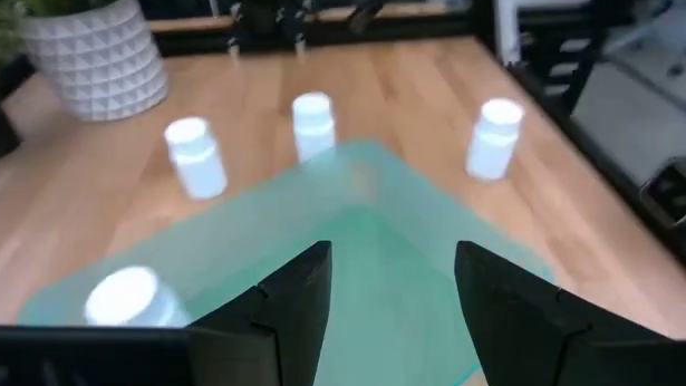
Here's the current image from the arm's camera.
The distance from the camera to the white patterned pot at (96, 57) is 16 inches.
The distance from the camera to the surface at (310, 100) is 13 inches.
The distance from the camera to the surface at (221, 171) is 14 inches.
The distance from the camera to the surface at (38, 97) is 20 inches.
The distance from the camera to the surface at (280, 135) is 17 inches.
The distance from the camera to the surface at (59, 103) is 19 inches.
